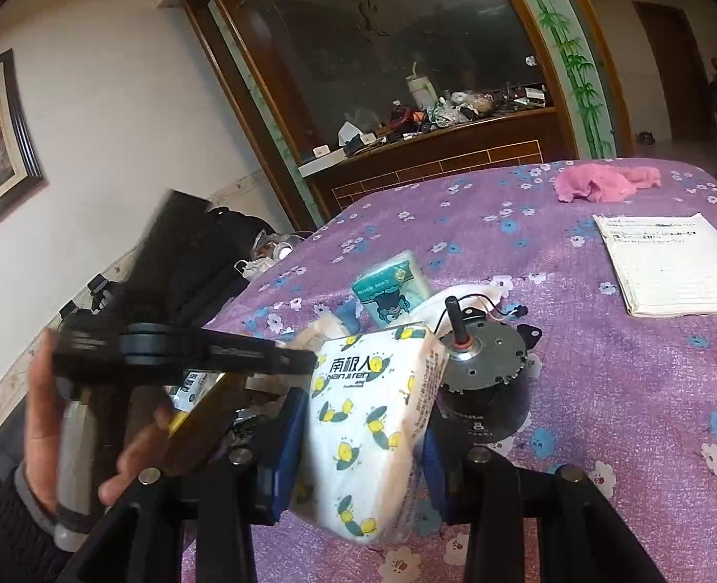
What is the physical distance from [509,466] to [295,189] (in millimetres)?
1879

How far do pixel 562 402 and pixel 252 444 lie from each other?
180mm

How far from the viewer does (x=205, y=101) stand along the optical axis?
1517 mm

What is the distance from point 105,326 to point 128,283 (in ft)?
0.081

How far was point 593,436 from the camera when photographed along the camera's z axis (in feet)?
0.422

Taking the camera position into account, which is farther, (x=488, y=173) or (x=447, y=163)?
(x=447, y=163)

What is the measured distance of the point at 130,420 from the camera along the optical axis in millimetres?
119

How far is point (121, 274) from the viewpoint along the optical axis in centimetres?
117.1

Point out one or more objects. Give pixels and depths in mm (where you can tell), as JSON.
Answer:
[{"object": "pink cloth", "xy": [602, 180], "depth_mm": 347}, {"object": "notebook", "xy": [677, 265]}, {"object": "purple flowered bedspread", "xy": [617, 403], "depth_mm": 135}]

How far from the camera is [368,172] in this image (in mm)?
1336

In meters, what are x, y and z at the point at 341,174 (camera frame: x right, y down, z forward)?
(-0.082, -0.556, 1.421)

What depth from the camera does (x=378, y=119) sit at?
1.319m

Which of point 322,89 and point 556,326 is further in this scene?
point 322,89

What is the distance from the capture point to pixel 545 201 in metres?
0.411

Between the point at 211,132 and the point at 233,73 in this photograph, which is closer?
the point at 233,73

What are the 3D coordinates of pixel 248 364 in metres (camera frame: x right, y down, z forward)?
(-0.053, 0.035, 0.143)

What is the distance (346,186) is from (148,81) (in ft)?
4.524

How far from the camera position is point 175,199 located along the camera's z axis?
0.145 m
